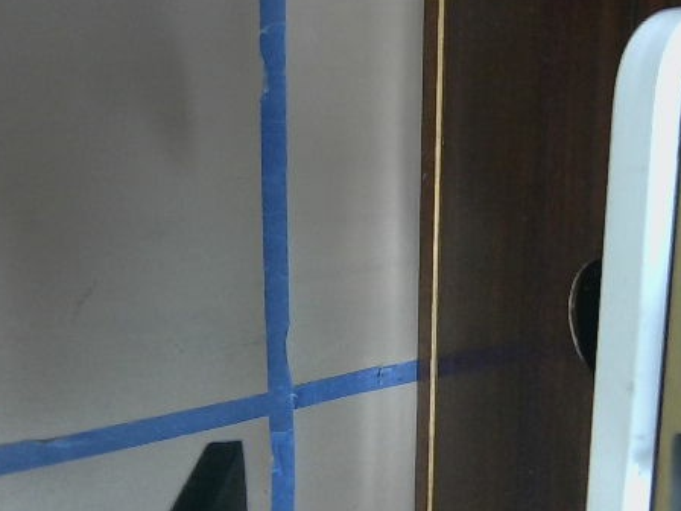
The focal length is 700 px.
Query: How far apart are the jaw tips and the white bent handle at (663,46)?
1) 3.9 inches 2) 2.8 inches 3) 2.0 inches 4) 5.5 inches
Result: 1) 3.9 inches
